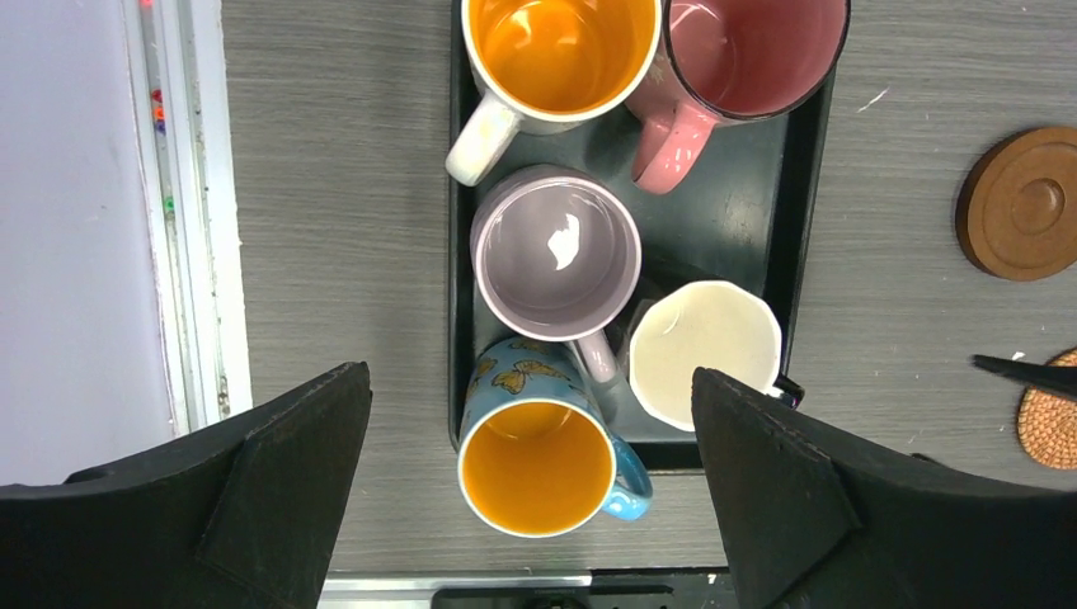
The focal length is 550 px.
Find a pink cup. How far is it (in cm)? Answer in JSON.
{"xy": [746, 57], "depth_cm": 33.0}
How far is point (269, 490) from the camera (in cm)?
9.4
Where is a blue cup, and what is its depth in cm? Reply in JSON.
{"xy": [544, 463], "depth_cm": 34.9}
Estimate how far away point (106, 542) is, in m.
0.059
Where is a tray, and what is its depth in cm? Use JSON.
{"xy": [727, 225], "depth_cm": 38.8}
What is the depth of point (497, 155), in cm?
27.1
